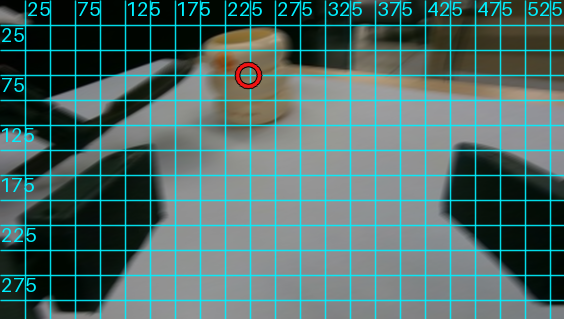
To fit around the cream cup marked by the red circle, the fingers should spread 9.8 cm.
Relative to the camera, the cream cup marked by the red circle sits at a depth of 32.4 cm.
